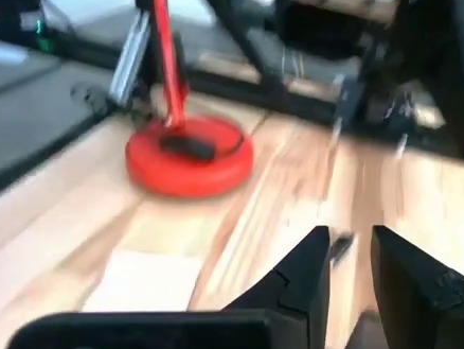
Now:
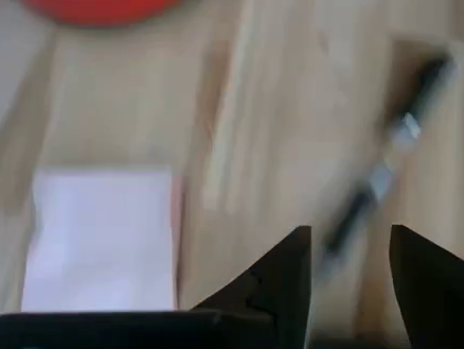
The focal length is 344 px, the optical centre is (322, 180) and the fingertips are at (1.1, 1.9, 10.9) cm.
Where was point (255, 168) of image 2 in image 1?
[242, 273]
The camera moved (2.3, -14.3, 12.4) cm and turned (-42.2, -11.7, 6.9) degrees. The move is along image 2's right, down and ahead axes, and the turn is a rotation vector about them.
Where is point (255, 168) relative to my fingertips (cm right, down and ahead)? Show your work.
In image 1: (242, 273)
Lens distortion: small
Corrected for the turn = (242, 273) rotated by (42.2, 11.7, -6.9) degrees = (309, 10)
Disparity in y = 10 - 168 = -158 px
Pixels from centre = 10 - 180 = -170 px
Depth = (focal length * move down - pixels from centre * move ahead) / disparity = (344 * (-14.3) - (-170) * 12.4) / (-158) = (-4919.2 - (-2108)) / (-158) = -2811.2 / (-158) = 17.8 cm
Right of the camera = (x - centre x) * depth / focal length = (255 - 322) * 17.8 / 344 = -3.5 cm
Down from the camera = (y - centre y) * depth / focal length = (168 - 180) * 17.8 / 344 = -0.6 cm
From the fingertips = (right, down, depth) - fingertips = (-3.5, -0.6, 17.8) - (1.1, 1.9, 10.9) = (-4.6, -2.5, 6.9) cm
Between the fingers? no
